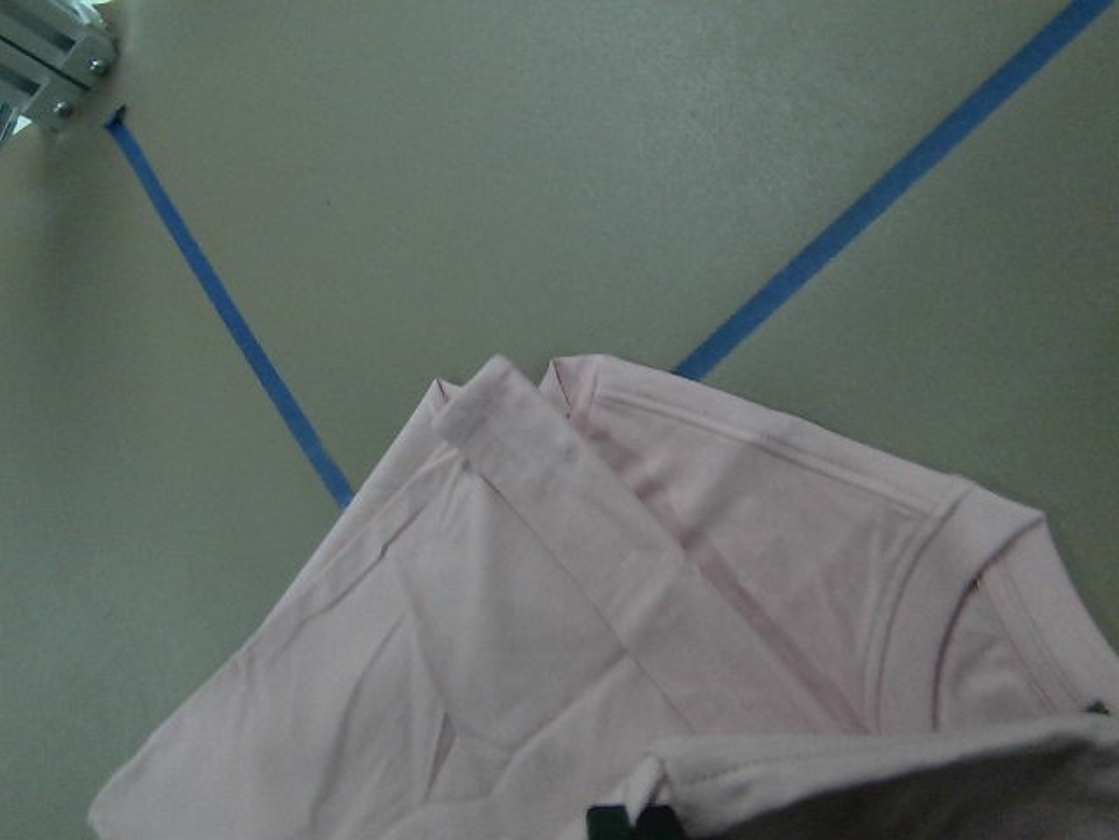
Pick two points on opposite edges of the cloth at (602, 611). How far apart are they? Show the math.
Physical size ≈ 15.5 cm
Endpoints: (598, 358), (605, 790)
Size in pixels = √((605 - 598)² + (790 - 358)²) = 432 px
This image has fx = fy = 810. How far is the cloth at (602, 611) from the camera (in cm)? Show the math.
Depth = focal length × physical size / size in pixels = 810 × 15.5 / 432 = 29.1 cm
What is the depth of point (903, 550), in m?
0.258
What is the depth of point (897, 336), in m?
0.270
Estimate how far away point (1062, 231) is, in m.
0.258
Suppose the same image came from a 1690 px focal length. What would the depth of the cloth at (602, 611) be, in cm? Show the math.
Depth = focal length × physical size / size in pixels = 1690 × 15.5 / 432 = 60.6 cm
